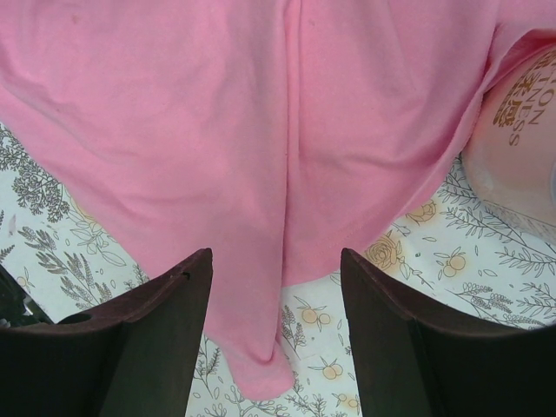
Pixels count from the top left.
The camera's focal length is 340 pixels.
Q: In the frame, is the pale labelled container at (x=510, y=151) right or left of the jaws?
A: Right.
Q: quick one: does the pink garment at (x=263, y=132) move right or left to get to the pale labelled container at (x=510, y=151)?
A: Right.
